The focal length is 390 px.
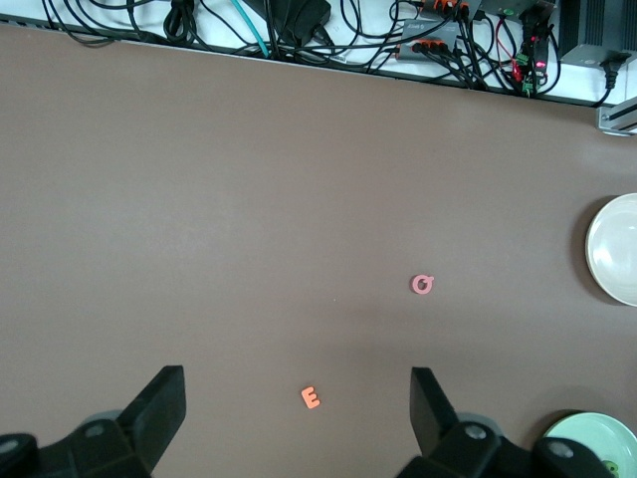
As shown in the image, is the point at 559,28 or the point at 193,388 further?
the point at 559,28

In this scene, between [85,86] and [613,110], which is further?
[613,110]

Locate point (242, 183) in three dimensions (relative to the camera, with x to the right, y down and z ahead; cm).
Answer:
(-13.2, -9.9, 64.0)

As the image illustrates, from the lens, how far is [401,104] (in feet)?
2.21

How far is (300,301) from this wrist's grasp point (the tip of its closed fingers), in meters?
0.47

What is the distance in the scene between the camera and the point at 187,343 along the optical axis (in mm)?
618

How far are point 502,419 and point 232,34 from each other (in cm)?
80.9

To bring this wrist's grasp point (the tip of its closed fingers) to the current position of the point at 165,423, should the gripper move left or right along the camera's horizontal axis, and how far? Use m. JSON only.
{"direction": "left", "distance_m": 0.044}

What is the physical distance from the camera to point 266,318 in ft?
2.07

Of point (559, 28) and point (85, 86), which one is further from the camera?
point (559, 28)

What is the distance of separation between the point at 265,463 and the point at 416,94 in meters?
0.67

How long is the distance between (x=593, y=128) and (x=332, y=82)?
0.48m

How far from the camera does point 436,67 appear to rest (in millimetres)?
696

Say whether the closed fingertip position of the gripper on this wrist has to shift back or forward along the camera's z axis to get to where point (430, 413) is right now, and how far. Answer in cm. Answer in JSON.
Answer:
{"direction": "back", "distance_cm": 4.3}

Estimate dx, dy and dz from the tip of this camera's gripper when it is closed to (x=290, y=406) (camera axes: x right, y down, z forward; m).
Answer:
(-0.041, 0.204, 0.462)

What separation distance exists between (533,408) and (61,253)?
82.9cm

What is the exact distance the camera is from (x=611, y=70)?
68.9 cm

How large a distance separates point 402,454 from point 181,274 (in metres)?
0.47

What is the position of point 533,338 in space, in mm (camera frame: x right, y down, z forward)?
(370, 165, 668)

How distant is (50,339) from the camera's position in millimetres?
600

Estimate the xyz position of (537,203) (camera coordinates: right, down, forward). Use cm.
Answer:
(38.5, -7.1, 68.3)

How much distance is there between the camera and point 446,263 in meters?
0.66

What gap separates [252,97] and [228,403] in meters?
0.51

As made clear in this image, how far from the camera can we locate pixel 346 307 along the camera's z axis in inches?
25.33

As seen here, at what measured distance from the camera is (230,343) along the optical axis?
2.047 ft
